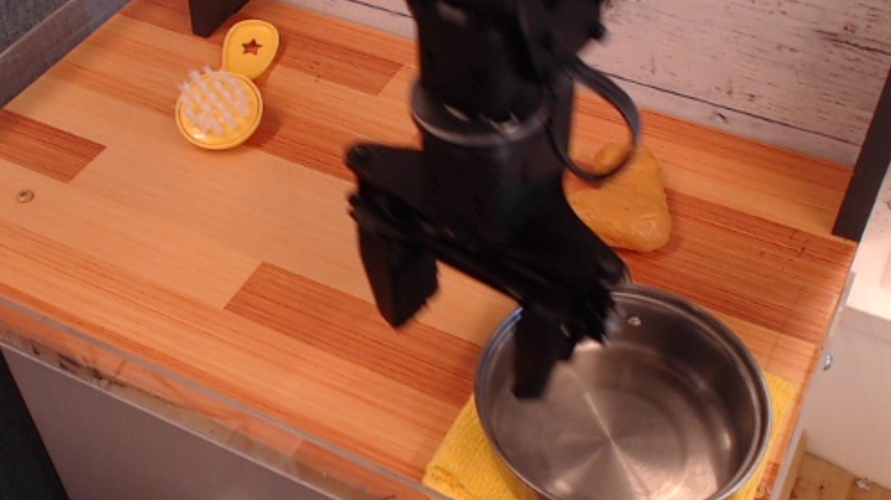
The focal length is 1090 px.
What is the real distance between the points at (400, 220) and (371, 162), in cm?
2.2
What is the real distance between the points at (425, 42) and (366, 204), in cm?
8.4
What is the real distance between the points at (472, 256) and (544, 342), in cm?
3.7
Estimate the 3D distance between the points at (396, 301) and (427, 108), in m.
0.10
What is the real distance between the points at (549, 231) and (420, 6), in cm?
8.5
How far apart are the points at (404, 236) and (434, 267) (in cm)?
3.4
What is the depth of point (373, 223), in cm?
36.5
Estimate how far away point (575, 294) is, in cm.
33.6
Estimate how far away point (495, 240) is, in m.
0.34
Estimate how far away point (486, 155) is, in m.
0.31
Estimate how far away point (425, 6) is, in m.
0.29
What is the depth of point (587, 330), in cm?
34.2
